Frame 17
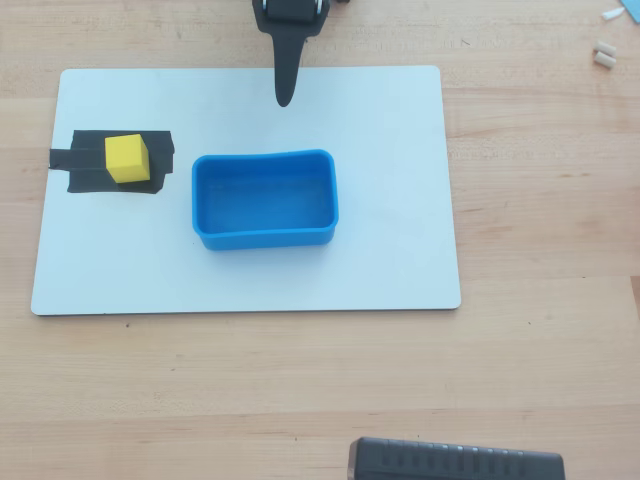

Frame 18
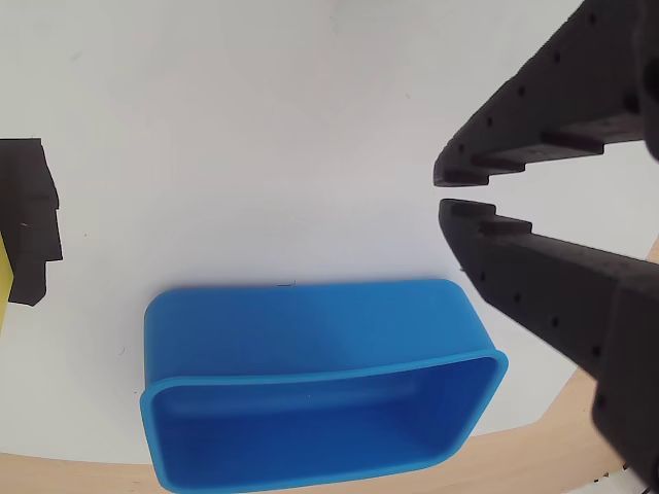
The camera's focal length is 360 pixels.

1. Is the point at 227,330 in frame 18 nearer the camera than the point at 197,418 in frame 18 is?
Yes
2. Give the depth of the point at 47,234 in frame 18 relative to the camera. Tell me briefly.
I'd estimate 23.2 cm.
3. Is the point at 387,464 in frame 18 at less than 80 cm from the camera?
Yes
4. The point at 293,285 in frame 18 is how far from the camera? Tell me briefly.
Roughly 28.7 cm from the viewpoint.
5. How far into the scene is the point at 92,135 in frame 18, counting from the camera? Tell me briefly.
Depth: 20.7 cm.
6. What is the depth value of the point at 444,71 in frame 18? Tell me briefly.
Roughly 22.2 cm from the viewpoint.
